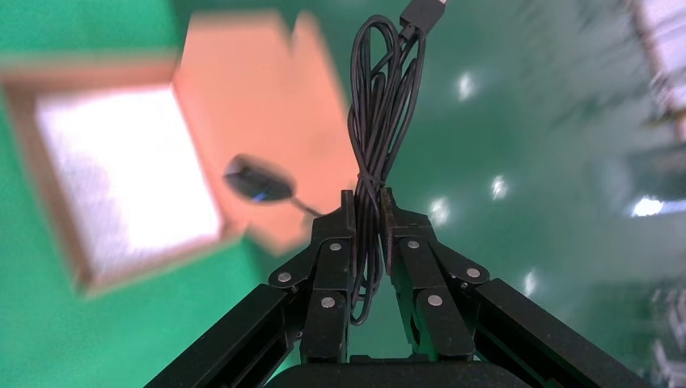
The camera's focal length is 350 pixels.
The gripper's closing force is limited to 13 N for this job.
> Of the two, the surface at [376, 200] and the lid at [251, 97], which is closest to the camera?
The surface at [376, 200]
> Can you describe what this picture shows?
A black gripper holds a bundled dark cable above a green surface, with an open cardboard box and a dark mouse-like object blurred in the background.
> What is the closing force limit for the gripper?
The closing force limit is 13 N.
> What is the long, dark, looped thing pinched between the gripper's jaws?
A bundled cable
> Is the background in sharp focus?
No, the background is blurry while the gripper and what it holds are fairly sharp.
